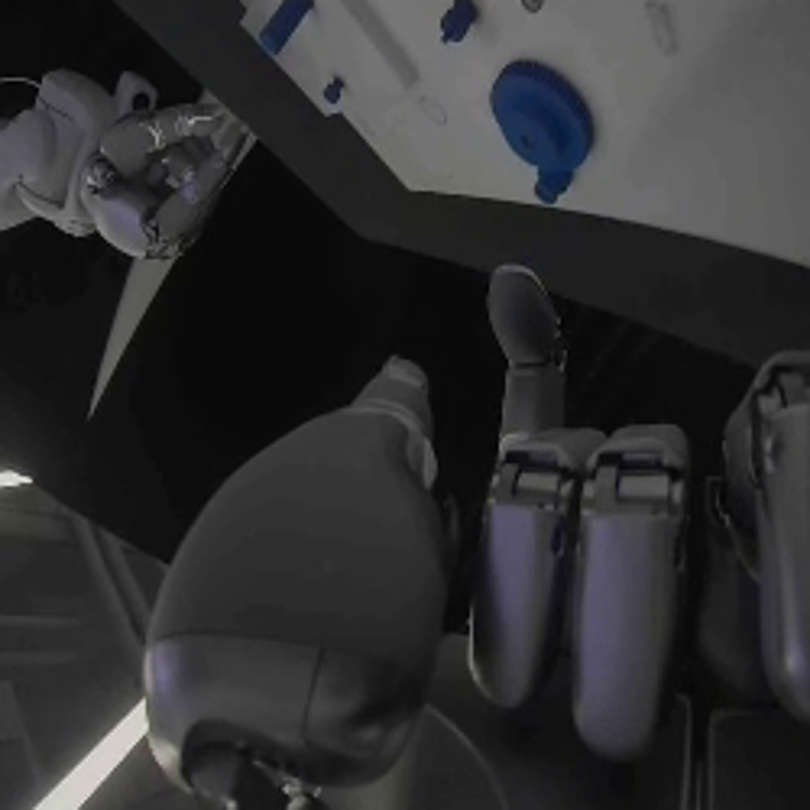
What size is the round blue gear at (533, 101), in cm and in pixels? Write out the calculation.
Real size ≈ 6.0 cm
Edges: (512, 63), (573, 170)
Size in the image = √((573 − 512)² + (170 − 63)²) = 123 px
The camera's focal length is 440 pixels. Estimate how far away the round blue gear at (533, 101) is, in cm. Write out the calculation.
Depth = focal length × real size ÷ size in the image = 440 × 6.0 ÷ 123 = 21.5 cm
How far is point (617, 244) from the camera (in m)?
0.319
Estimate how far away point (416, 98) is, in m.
0.305
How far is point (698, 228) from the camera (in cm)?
22.9
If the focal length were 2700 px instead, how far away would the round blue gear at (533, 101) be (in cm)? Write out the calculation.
Depth = focal length × real size ÷ size in the image = 2700 × 6.0 ÷ 123 = 131.7 cm
